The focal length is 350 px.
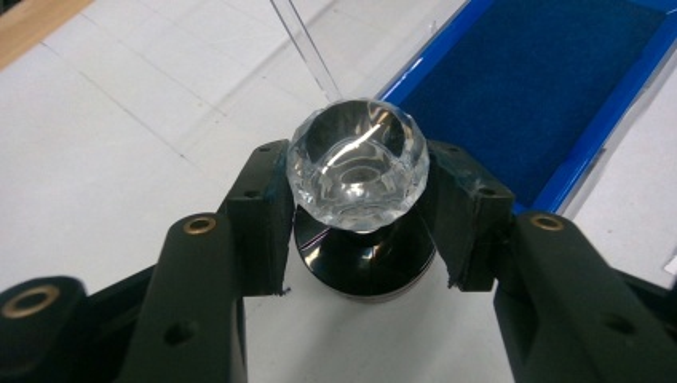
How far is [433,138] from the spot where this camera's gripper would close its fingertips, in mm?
51

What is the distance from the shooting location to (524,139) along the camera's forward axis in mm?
136

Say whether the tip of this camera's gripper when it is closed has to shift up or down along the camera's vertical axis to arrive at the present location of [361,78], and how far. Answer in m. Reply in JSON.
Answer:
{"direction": "up", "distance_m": 0.054}

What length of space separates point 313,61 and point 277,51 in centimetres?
2.4

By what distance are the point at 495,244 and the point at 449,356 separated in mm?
62

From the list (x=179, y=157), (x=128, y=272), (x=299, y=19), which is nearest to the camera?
(x=128, y=272)

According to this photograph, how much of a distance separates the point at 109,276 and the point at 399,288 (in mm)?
127

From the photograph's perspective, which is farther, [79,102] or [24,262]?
[79,102]

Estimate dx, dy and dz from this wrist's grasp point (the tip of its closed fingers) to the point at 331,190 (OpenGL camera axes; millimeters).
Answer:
(-7, -4, 15)

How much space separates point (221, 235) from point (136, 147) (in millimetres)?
138

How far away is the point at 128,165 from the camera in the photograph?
17.6 cm

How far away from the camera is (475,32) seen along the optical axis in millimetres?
161

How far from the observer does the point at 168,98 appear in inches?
7.54

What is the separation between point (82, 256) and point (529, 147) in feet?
0.653

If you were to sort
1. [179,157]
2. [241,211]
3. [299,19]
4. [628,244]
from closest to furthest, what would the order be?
[241,211] < [628,244] < [179,157] < [299,19]

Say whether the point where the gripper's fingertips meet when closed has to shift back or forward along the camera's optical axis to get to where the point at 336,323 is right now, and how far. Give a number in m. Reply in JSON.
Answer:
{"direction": "forward", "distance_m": 0.024}

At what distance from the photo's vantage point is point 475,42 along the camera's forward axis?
0.522 ft

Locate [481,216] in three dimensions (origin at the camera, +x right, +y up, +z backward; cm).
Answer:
(3.3, -0.6, -8.0)

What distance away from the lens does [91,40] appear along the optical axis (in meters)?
0.221

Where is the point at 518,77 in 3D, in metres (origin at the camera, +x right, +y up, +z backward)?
(0.077, 0.050, -0.149)

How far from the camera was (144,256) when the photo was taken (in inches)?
6.05

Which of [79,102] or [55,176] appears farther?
[79,102]

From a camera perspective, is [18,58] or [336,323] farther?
[18,58]

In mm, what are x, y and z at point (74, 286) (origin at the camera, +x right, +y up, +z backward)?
(-46, -16, -60)

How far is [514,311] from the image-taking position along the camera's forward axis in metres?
0.073

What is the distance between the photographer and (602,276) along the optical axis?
6.2 cm

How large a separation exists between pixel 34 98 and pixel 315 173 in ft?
0.707
